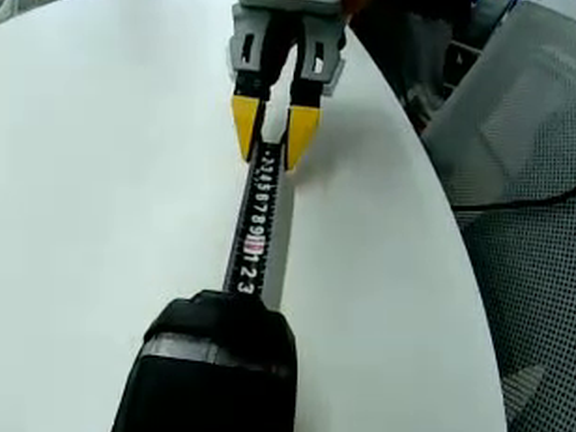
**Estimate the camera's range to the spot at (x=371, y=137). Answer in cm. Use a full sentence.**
Seen from the camera, the spot at (x=371, y=137) lies at a depth of 38.5cm.

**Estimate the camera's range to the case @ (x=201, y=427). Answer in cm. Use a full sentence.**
Seen from the camera, the case @ (x=201, y=427) lies at a depth of 7.6cm.

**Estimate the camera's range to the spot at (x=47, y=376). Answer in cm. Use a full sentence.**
Seen from the camera, the spot at (x=47, y=376) lies at a depth of 15.6cm.

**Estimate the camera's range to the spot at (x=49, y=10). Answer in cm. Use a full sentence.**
Seen from the camera, the spot at (x=49, y=10) lies at a depth of 107.1cm.

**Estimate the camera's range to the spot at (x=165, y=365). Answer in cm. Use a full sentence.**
Seen from the camera, the spot at (x=165, y=365) lies at a depth of 8.0cm.

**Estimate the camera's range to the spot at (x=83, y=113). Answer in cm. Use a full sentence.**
Seen from the camera, the spot at (x=83, y=113) lies at a depth of 37.8cm.

